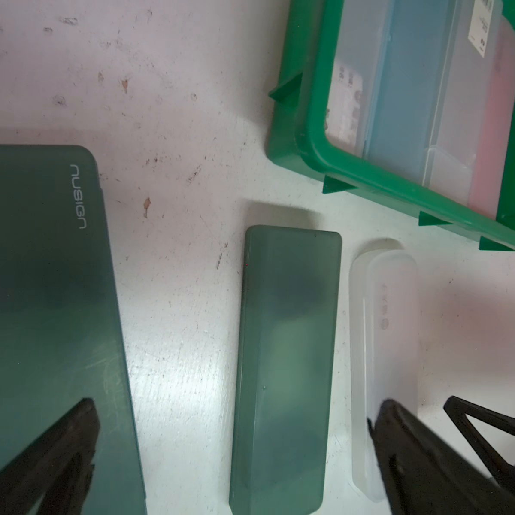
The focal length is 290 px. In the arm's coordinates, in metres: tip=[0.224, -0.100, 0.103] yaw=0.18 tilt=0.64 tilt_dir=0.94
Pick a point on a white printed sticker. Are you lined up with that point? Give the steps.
White printed sticker: pixel (481, 40)
Spot straight below the gripper: (163, 334)
Offset right in the image ≈ 0.293 m
Offset up in the image ≈ 0.229 m
Image right, in the arm's axes = (cos(yaw), sin(yaw)) = (cos(0.18), sin(0.18)) = (0.984, 0.179)
Image up, in the arm's axes = (-sin(yaw), cos(yaw)) = (-0.179, 0.984)
Move = offset right × image right + offset up × image up = 0.293 × (0.984, 0.179) + 0.229 × (-0.179, 0.984) = (0.247, 0.278) m
New position = tip + move = (0.224, -0.100) + (0.247, 0.278) = (0.471, 0.178) m
Distance to move = √(0.247² + 0.278²) = 0.372 m
Lined up (within 0.02 m)? 0.372 ≥ 0.02, so no
